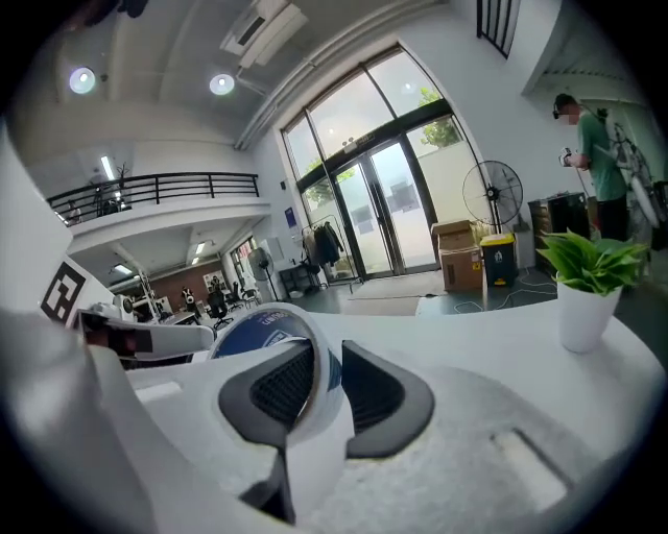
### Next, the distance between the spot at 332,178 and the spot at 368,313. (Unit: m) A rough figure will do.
Close to 2.75 m.

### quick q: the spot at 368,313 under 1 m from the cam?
No

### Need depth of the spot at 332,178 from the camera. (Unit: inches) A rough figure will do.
Maybe 123 in.

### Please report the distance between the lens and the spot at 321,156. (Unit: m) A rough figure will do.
Somewhere near 3.08 m.

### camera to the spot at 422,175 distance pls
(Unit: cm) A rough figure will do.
Close to 215 cm.

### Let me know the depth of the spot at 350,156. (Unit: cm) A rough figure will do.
Approximately 273 cm.

